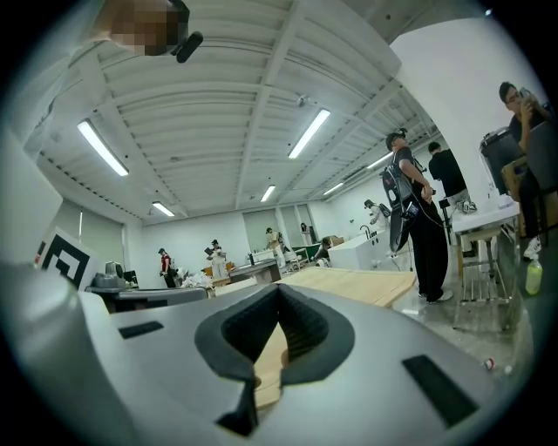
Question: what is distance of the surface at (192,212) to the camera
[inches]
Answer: About 164.2 inches.

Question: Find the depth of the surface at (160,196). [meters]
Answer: Somewhere near 2.826 meters.

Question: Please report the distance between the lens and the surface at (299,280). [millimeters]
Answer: 778 millimeters.

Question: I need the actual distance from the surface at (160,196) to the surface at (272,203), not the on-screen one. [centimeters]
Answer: About 362.5 centimeters.

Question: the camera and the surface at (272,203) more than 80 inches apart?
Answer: yes

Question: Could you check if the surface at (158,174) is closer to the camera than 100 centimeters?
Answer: no

